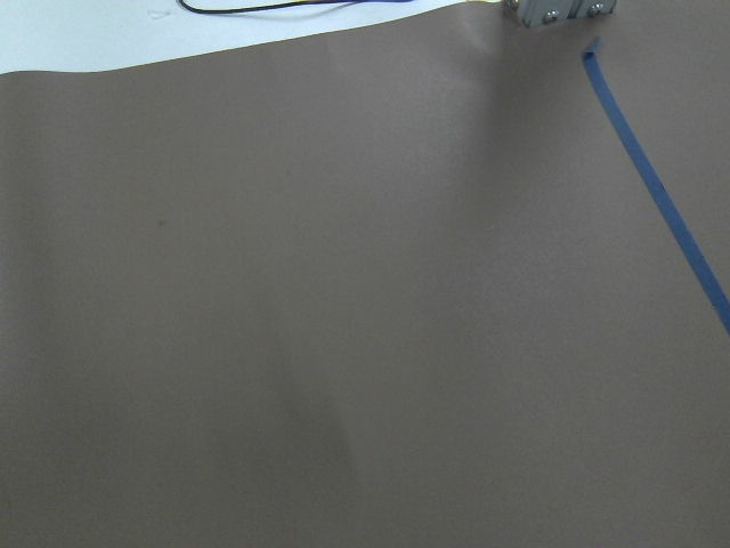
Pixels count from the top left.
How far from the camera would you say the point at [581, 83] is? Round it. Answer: approx. 13 inches
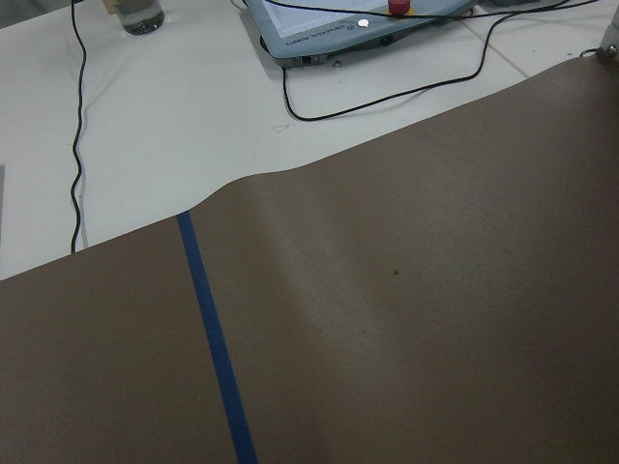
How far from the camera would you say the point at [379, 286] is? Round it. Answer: approx. 11 inches
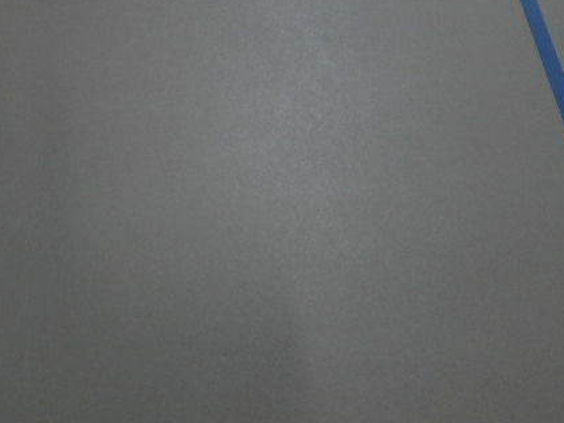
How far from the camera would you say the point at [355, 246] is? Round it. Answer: approx. 11 inches
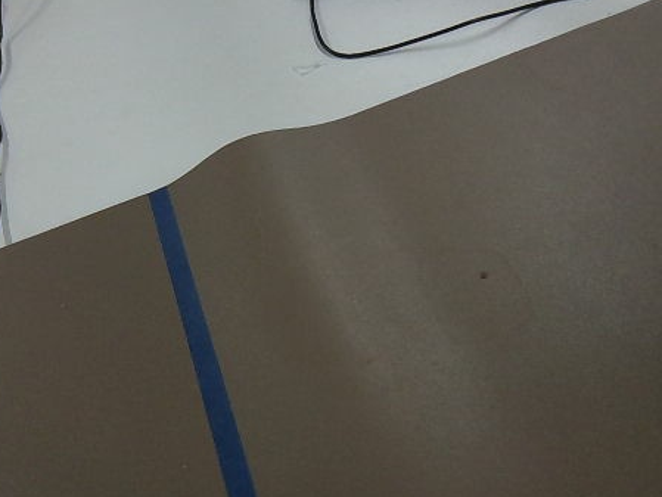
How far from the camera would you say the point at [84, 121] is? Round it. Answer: approx. 22 inches
